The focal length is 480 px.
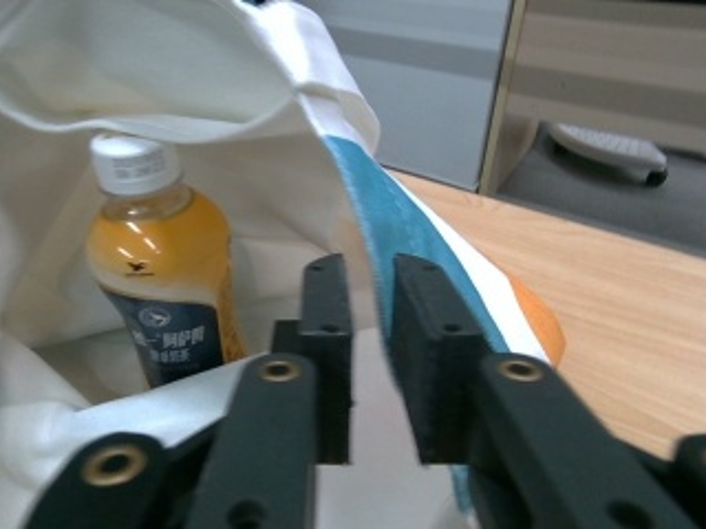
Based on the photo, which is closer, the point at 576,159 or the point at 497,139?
the point at 497,139

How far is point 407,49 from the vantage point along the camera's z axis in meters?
1.373

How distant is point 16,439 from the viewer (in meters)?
0.205

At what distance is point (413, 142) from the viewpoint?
152.7cm

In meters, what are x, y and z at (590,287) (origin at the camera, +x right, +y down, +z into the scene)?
(0.177, 0.017, 0.367)

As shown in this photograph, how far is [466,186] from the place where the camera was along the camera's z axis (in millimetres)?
1517

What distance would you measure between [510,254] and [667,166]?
5.369ft

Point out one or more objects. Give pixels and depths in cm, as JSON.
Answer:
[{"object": "bottle", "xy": [159, 265], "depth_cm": 18.1}]

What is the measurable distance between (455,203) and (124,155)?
34.5 cm

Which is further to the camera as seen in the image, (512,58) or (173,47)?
(512,58)

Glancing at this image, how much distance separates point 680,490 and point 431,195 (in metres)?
0.429

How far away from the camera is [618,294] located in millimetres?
361

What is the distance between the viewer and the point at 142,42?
16.0 cm

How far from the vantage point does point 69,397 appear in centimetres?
22.6

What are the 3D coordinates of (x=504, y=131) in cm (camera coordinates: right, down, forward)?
(44.5, -39.5, 144.0)

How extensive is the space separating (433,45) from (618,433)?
127.3 centimetres

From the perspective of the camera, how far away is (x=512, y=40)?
4.122 ft

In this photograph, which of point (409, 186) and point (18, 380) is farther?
point (409, 186)
